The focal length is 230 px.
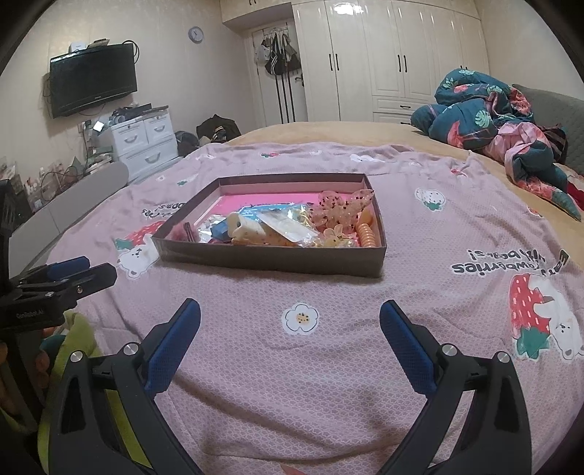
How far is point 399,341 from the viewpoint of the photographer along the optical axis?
8.3cm

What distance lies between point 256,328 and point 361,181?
1.062ft

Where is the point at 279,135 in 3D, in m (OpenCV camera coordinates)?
(-0.060, -0.562, 1.115)

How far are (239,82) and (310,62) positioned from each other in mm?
1162

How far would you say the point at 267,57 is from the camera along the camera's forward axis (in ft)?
8.10

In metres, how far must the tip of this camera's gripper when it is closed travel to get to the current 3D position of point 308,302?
0.09

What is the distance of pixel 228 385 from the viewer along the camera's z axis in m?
0.14

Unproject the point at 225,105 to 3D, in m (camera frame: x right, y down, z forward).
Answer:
(-0.852, -1.762, 2.461)

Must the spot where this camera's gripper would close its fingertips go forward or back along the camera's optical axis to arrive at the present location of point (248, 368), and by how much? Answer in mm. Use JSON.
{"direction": "forward", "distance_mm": 26}

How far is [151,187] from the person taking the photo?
1.867 ft

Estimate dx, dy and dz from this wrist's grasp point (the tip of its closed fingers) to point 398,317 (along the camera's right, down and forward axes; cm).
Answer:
(4.8, -0.2, -4.1)

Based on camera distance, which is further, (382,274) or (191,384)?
(382,274)

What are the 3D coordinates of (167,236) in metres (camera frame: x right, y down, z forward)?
(-0.189, -0.006, 0.309)

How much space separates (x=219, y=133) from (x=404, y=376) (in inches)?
97.73

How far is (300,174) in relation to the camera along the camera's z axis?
41.7 cm

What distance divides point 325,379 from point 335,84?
2816 mm

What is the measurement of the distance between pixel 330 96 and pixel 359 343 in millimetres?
2781

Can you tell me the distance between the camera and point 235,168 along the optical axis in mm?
582

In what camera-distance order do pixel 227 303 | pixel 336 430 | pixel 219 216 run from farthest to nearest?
pixel 219 216, pixel 227 303, pixel 336 430

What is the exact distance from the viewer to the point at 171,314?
20.6 cm

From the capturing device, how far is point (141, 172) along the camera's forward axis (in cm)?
126.6

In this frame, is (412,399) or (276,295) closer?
(412,399)

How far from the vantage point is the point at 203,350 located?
17.0 centimetres

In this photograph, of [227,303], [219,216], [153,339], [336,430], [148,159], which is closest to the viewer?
[153,339]

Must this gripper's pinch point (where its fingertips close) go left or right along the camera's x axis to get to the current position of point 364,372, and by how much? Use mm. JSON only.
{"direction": "right", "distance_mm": 54}

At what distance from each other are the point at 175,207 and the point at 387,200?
1.387ft

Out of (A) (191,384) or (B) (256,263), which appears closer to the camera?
(A) (191,384)
